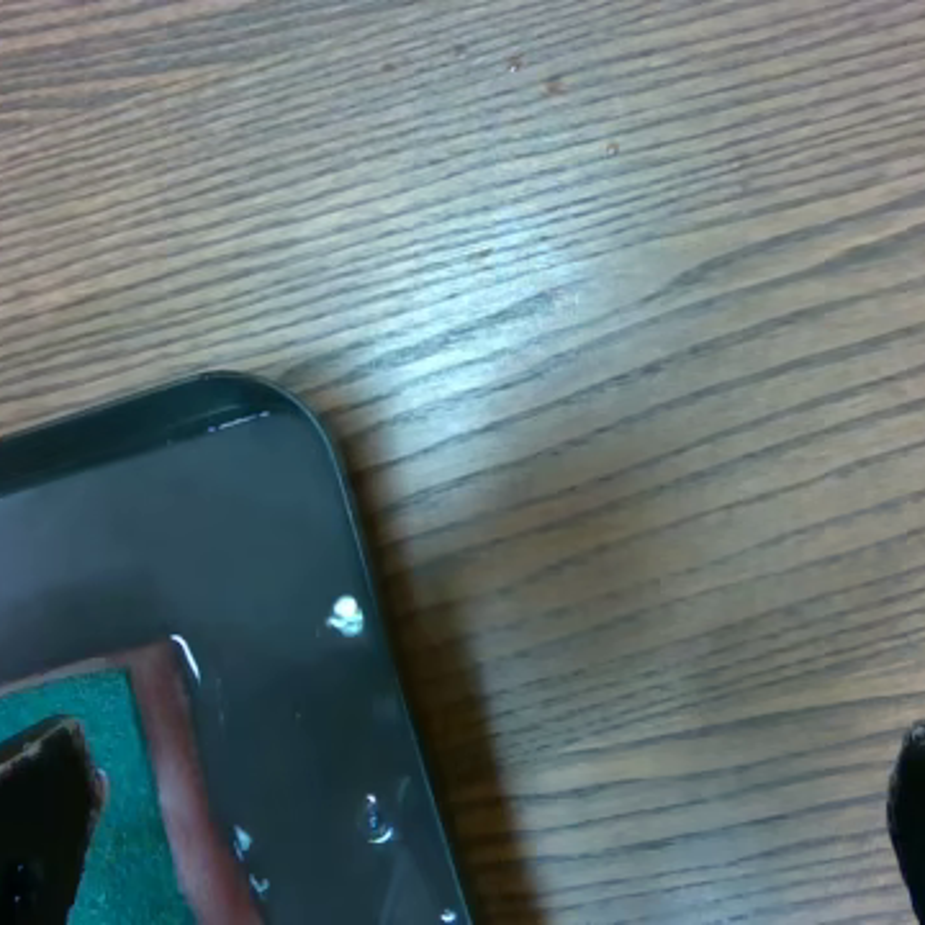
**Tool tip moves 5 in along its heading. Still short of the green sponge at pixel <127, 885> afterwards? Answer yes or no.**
No

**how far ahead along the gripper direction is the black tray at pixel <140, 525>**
12.1 cm

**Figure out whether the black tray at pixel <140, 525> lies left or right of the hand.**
Left

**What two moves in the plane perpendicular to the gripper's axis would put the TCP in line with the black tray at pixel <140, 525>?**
Left 9.3 cm / down 3.7 cm

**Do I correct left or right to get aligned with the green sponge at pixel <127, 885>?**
Left

